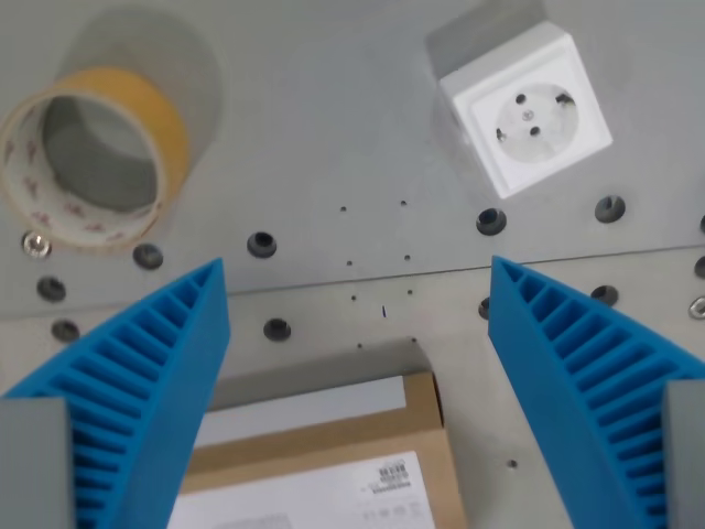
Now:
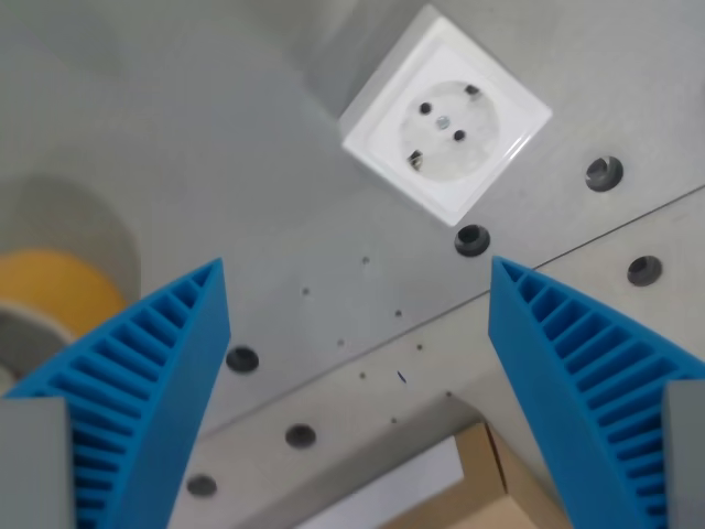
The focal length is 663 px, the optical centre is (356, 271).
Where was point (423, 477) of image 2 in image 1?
[369, 398]
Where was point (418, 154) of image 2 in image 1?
[499, 132]
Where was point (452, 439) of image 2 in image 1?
[400, 378]
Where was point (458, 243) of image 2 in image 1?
[478, 220]
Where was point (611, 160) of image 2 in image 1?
[618, 200]
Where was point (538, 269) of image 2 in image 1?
[527, 265]
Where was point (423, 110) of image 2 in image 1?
[518, 99]
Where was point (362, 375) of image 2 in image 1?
[354, 297]
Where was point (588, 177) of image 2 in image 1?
[597, 207]
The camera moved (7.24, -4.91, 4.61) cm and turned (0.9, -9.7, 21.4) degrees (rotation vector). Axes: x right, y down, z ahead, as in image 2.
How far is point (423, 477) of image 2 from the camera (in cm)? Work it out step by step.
Same point in image 1: (369, 398)
Lens distortion: small
With the camera's turn undone = (369, 398) rotated by (-0.9, 9.7, -21.4) degrees = (529, 377)
Parallax in x = 529 - 423 = 106 px
Pixels from centre = 529 - 356 = 173 px
Depth = (focal length * move right - pixels from centre * move ahead) / parallax = (663 * 7.24 - 173 * 4.61) / 106 = (4800.12 - 797.53) / 106 = 4002.59 / 106 = 37.8 cm
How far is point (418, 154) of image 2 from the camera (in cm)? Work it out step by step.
Same point in image 1: (499, 132)
Lens distortion: small
With the camera's turn undone = (499, 132) rotated by (-0.9, 9.7, -21.4) degrees = (556, 71)
Parallax in x = 556 - 418 = 138 px
Pixels from centre = 556 - 356 = 200 px
Depth = (focal length * move right - pixels from centre * move ahead) / parallax = (663 * 7.24 - 200 * 4.61) / 138 = (4800.12 - 922) / 138 = 3878.12 / 138 = 28.1 cm
